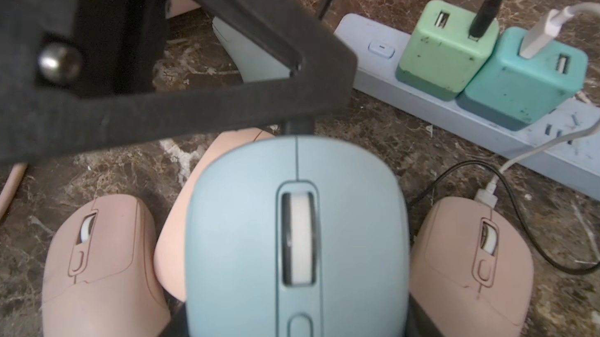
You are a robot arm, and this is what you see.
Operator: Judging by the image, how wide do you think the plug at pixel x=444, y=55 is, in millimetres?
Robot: I'd say 39 mm.
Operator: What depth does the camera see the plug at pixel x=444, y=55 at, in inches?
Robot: Looks like 6.1 in.
